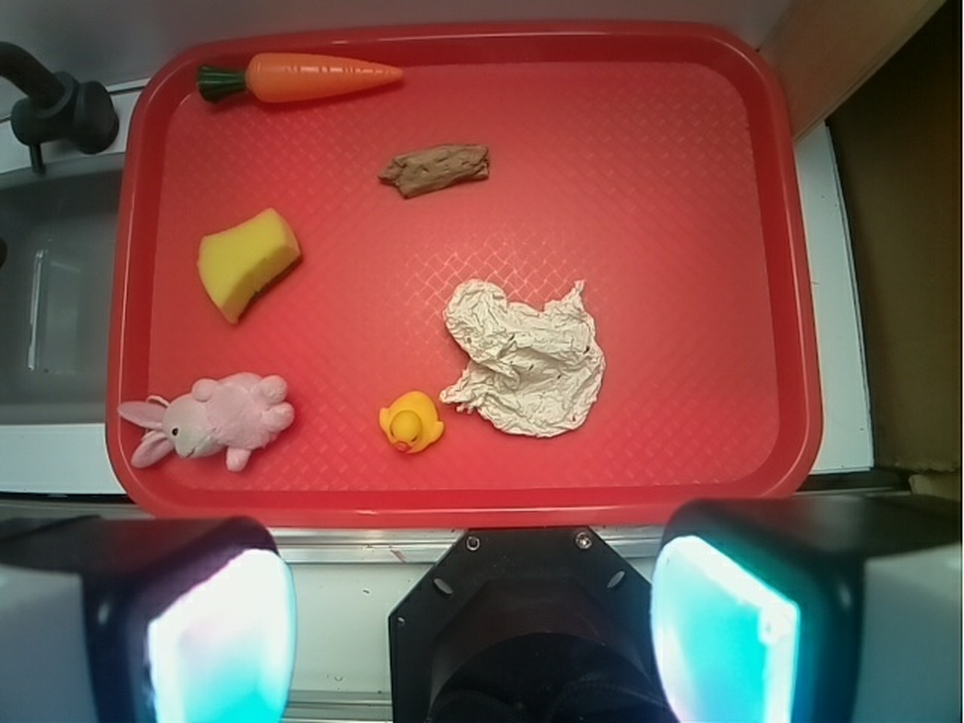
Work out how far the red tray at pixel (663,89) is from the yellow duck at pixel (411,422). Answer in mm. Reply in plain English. The distance of the red tray at pixel (663,89) from the yellow duck at pixel (411,422) is about 258 millimetres.
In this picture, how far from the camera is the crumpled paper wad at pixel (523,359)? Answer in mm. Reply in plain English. The distance between the lens and the crumpled paper wad at pixel (523,359) is 265 millimetres.
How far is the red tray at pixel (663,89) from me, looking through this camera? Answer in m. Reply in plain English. Looking through the camera, the red tray at pixel (663,89) is about 0.301 metres away.
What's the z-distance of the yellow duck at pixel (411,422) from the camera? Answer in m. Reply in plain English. The camera is separated from the yellow duck at pixel (411,422) by 0.270 metres.
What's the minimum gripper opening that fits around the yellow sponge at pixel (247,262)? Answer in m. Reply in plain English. The width across the yellow sponge at pixel (247,262) works out to 0.039 metres.
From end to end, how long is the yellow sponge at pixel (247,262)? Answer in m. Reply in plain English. The overall length of the yellow sponge at pixel (247,262) works out to 0.059 metres.
